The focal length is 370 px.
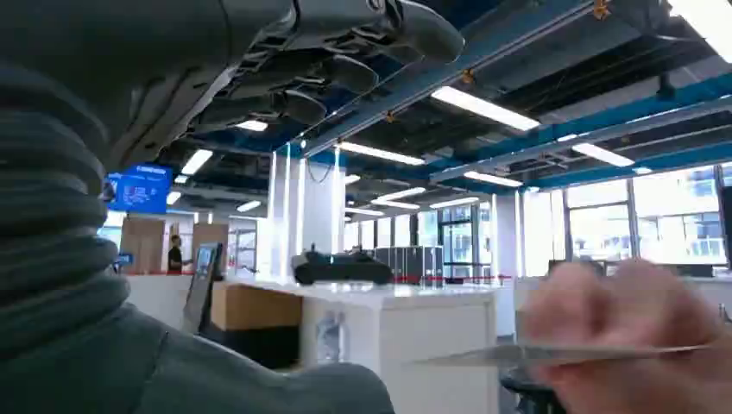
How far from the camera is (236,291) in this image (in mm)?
961

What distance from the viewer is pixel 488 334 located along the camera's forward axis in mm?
494

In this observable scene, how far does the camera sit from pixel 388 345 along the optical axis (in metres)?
0.427

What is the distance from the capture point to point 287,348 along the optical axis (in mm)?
997

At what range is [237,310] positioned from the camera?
3.139 feet

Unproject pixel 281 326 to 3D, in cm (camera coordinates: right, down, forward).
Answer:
(-25.0, 30.4, 99.9)

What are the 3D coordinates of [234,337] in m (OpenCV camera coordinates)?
(-0.355, 0.313, 0.935)

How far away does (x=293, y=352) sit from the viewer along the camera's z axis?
1.002 metres

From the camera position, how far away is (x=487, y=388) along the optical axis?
47.8 centimetres

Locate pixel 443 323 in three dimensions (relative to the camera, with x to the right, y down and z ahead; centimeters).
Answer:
(8.5, 13.7, 46.5)

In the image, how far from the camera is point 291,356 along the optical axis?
99.6 centimetres

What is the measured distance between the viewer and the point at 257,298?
38.67 inches
